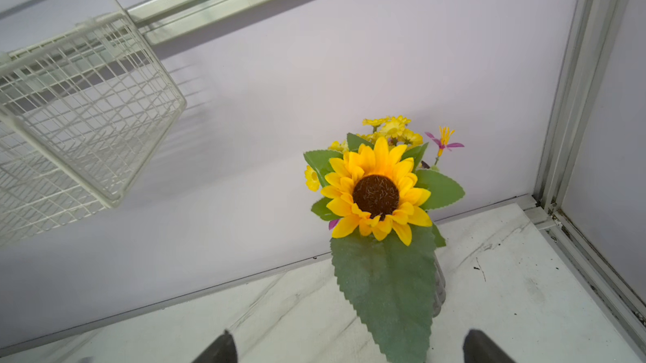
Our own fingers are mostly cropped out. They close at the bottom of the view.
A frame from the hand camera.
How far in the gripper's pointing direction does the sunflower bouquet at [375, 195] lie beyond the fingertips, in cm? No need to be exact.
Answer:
12cm
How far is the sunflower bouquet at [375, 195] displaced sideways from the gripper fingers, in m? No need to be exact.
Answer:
Right 0.02m
